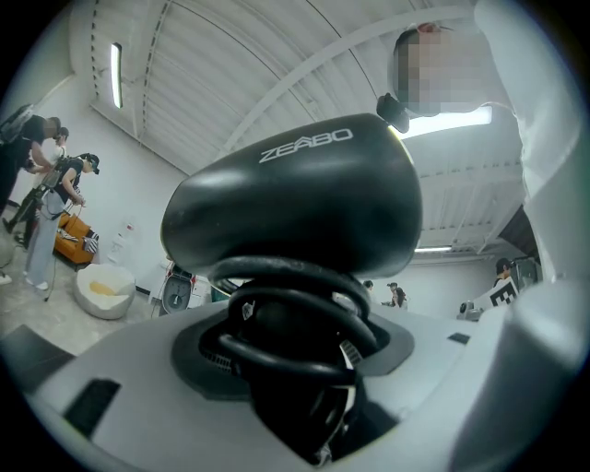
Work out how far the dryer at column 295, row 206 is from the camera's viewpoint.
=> 70 millimeters or so.
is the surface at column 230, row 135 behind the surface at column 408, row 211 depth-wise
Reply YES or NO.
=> YES
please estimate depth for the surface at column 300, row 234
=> Estimated at 72 millimeters.
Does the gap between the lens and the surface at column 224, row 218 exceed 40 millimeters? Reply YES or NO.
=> YES
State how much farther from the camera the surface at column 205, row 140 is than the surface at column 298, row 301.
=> Looks like 1725 millimeters.
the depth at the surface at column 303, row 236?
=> Maybe 72 millimeters.
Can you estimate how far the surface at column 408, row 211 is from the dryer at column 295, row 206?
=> About 61 millimeters, straight-line.
